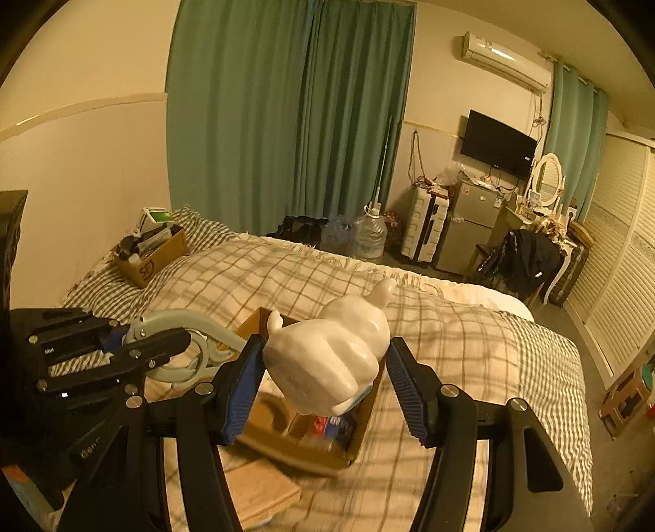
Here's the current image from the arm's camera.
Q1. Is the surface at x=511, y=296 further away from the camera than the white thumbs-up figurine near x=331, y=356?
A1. Yes.

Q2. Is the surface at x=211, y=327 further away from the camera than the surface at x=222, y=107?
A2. No.

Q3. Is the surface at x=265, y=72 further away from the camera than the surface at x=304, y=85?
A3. No.

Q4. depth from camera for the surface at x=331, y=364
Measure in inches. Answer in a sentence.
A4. It's roughly 3.4 in from the lens.

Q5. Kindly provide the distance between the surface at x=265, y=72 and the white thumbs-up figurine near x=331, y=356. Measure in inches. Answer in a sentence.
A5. The distance is about 72.2 in.

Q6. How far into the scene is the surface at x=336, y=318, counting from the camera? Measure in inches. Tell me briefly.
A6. Looks like 4.2 in.

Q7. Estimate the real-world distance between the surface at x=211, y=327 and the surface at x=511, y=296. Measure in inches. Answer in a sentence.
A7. I get 39.2 in.

